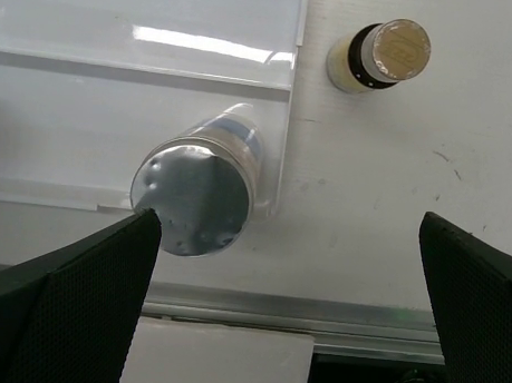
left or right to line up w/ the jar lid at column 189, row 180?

left

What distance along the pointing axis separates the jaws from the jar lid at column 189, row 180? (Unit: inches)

roughly 1.7in

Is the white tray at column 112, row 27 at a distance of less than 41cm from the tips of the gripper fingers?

yes

